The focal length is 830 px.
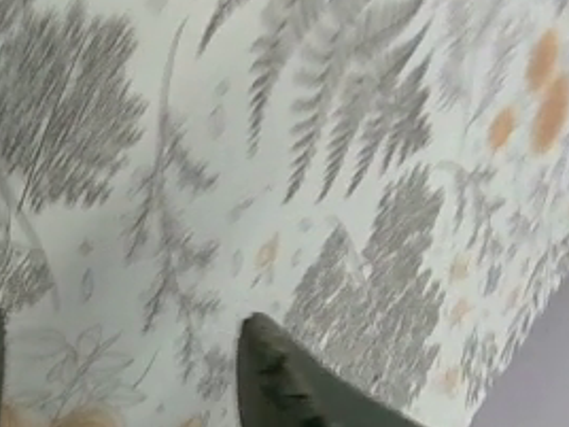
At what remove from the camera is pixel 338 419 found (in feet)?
0.317

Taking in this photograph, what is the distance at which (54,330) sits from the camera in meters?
0.211

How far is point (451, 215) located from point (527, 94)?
6.9 cm

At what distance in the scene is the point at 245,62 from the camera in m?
0.237

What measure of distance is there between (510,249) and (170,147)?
10.98 inches

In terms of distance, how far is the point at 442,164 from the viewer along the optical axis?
1.181ft

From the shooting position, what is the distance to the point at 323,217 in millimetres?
299

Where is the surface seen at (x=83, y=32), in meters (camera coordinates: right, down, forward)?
(-0.046, -0.042, 0.188)

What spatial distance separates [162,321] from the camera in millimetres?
246

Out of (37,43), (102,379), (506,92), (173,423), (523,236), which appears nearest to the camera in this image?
(37,43)

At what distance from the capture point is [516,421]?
0.551 m

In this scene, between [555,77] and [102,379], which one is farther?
[555,77]

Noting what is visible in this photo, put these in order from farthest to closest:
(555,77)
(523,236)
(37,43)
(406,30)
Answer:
(523,236), (555,77), (406,30), (37,43)

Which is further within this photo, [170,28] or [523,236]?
[523,236]

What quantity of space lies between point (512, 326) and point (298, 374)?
41.6 centimetres

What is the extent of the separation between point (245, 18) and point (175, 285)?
0.079 metres

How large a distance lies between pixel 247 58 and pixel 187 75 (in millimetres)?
24

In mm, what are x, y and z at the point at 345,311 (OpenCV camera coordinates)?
(23, 39, 336)

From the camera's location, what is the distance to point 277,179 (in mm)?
269

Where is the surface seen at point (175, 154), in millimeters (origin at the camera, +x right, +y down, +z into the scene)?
(-30, -16, 226)

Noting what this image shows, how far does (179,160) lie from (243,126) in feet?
0.087

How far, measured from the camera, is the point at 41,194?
0.631ft

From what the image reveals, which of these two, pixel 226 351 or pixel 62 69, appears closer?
pixel 62 69
